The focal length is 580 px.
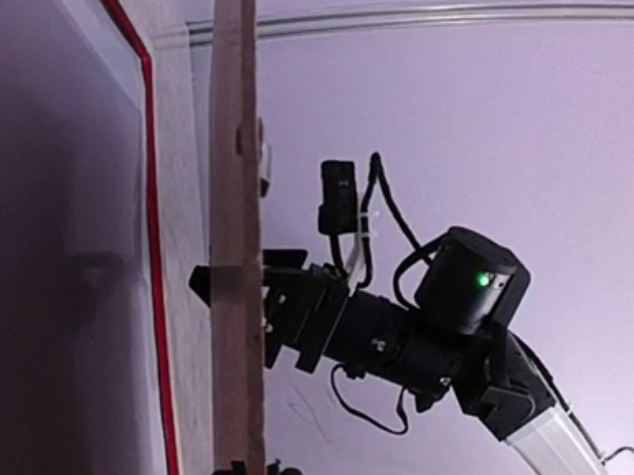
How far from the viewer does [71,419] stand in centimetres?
25.2

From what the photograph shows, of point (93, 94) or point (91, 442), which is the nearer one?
point (91, 442)

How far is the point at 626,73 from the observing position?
2.931ft

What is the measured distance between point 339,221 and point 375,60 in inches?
20.83

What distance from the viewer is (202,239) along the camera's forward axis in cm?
73.1

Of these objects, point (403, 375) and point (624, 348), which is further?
point (624, 348)

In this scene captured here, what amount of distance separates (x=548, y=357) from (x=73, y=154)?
2.547ft

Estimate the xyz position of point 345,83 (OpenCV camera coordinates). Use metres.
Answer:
(0.046, -0.234, 0.869)

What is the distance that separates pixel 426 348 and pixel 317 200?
1.491ft

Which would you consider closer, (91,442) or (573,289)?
(91,442)

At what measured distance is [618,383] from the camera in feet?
2.793

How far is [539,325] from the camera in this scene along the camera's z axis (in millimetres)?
853

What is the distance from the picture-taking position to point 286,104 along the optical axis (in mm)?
862

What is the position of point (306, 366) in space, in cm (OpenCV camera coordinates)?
(-0.7, 9.2, 41.1)

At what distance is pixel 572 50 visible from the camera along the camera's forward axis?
892mm

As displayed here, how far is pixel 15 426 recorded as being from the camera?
19.3 centimetres

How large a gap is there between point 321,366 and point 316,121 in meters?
0.361
